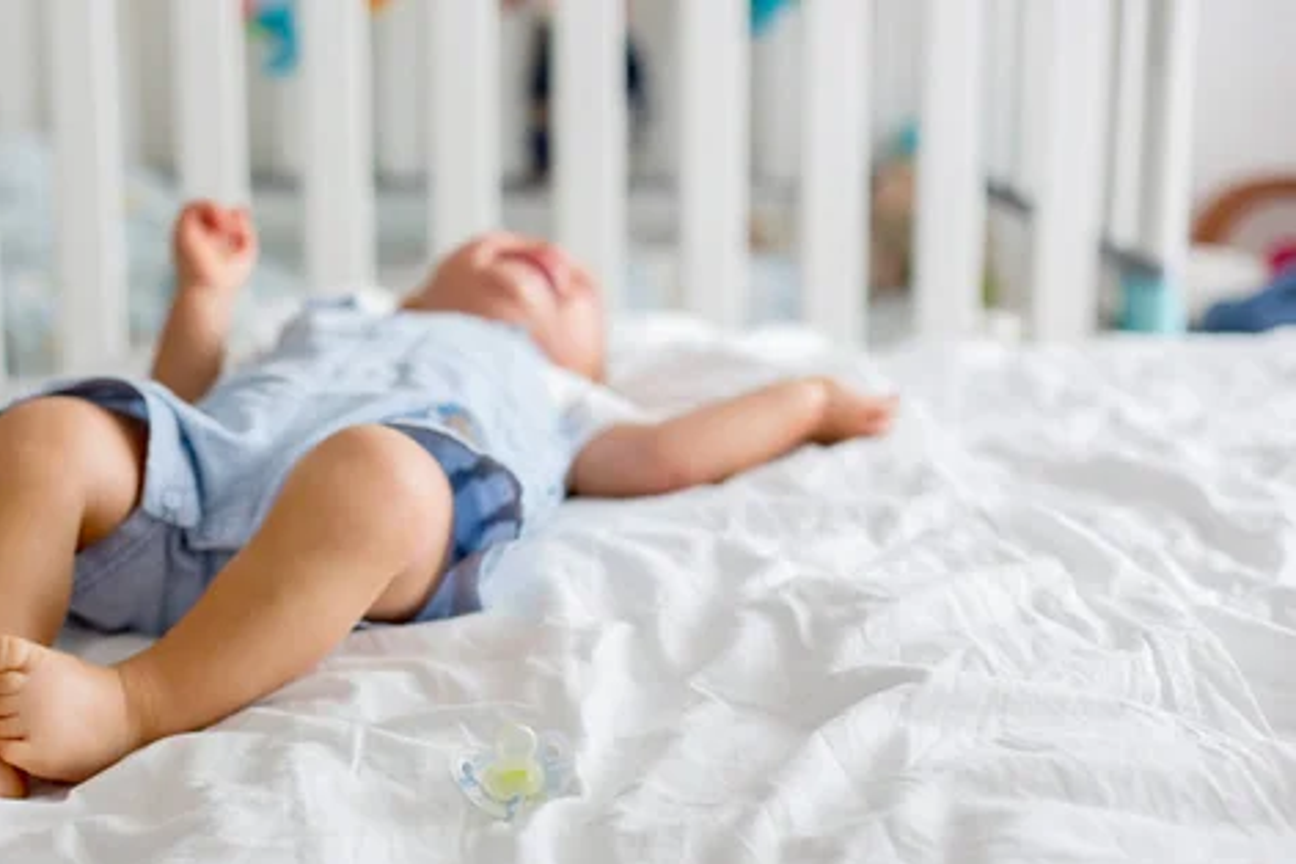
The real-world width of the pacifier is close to 0.04 meters.
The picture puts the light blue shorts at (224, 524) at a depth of 1.28 meters.
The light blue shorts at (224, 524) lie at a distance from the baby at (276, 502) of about 0.08 meters.
